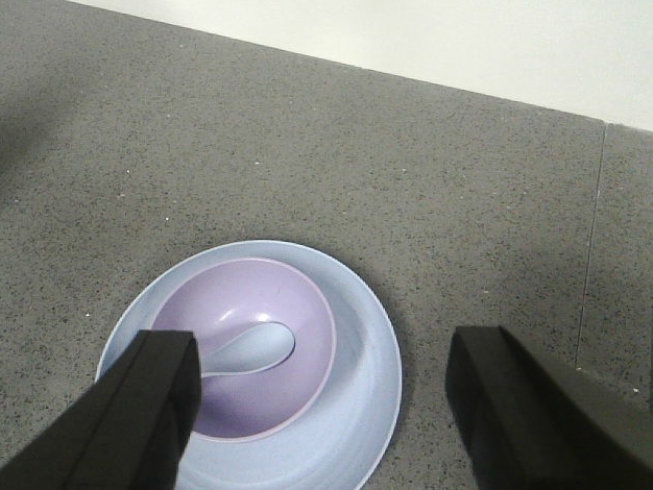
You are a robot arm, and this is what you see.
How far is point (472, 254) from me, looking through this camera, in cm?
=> ~46.8 cm
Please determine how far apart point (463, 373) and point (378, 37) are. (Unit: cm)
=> ~54.7 cm
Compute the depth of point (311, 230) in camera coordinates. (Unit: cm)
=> ~48.6 cm
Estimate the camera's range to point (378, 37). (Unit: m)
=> ~0.583 m
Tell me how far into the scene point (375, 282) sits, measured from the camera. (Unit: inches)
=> ~17.9 in
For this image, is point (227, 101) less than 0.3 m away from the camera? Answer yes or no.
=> No
